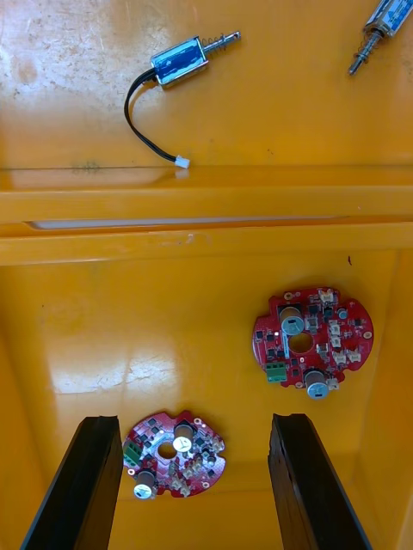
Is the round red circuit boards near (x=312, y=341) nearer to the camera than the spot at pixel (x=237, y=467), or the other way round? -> round red circuit boards near (x=312, y=341)
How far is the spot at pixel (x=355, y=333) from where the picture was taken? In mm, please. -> 256
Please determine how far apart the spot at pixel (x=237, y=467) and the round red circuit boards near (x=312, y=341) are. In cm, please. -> 15.6
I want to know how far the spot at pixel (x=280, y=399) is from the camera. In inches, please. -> 11.6
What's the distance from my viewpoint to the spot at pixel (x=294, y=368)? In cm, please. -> 27.3
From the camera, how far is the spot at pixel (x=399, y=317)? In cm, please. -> 25.4
